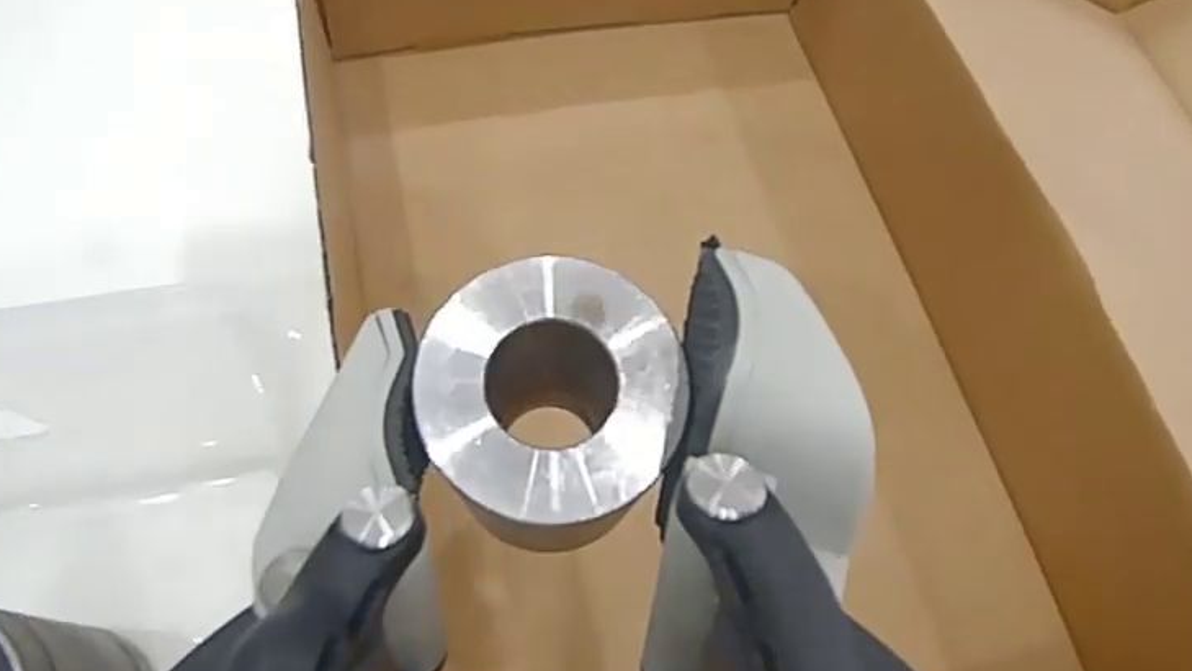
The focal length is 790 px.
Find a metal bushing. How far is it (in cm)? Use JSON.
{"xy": [543, 313], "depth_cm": 11.5}
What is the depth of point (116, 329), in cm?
25.8
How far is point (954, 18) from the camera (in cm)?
26.7
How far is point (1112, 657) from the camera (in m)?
0.221
